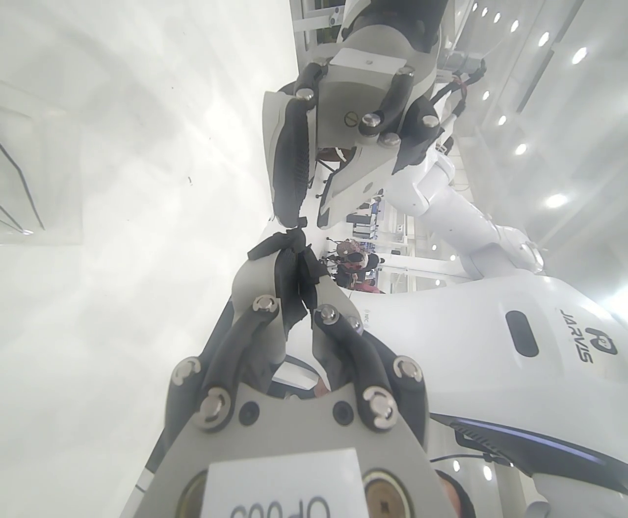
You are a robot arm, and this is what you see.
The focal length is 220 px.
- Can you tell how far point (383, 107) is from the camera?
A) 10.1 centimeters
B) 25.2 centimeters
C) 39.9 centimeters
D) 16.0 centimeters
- A) 10.1 centimeters
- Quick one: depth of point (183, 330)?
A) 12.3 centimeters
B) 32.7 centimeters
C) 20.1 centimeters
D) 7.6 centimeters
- B) 32.7 centimeters
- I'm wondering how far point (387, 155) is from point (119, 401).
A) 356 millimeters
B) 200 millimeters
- A) 356 millimeters
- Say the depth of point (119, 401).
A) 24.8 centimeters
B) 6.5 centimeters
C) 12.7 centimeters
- A) 24.8 centimeters
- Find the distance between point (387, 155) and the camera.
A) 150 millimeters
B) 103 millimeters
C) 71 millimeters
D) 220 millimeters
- B) 103 millimeters
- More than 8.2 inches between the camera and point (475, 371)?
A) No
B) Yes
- B) Yes
